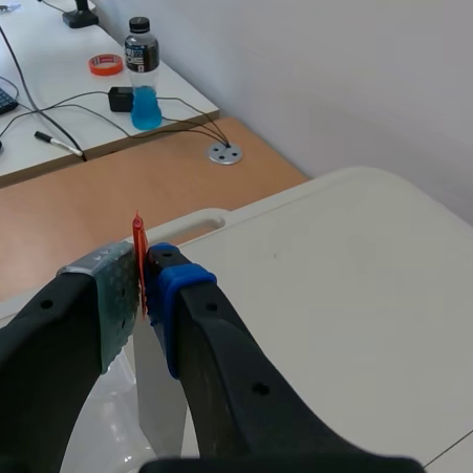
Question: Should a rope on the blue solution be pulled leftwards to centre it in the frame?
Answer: no

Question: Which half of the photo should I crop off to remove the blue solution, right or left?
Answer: left

